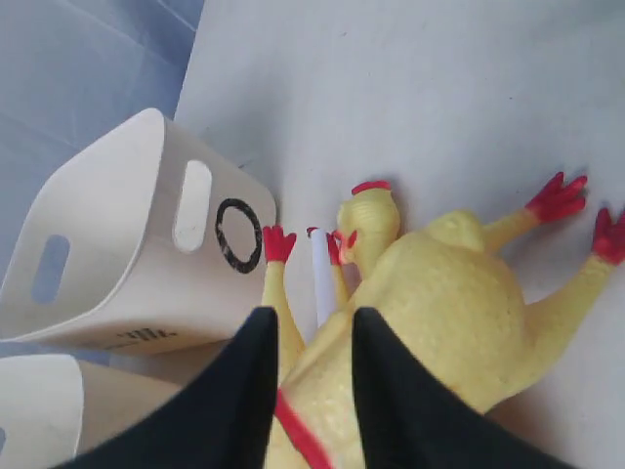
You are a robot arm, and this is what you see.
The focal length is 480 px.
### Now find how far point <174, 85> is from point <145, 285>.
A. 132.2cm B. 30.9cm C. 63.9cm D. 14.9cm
C

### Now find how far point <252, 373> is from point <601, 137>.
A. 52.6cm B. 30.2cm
B

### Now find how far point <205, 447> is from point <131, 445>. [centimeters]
1.0cm

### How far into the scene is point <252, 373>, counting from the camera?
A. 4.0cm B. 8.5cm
B

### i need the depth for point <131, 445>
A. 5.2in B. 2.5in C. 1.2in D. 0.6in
B

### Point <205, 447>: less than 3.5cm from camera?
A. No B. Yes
A

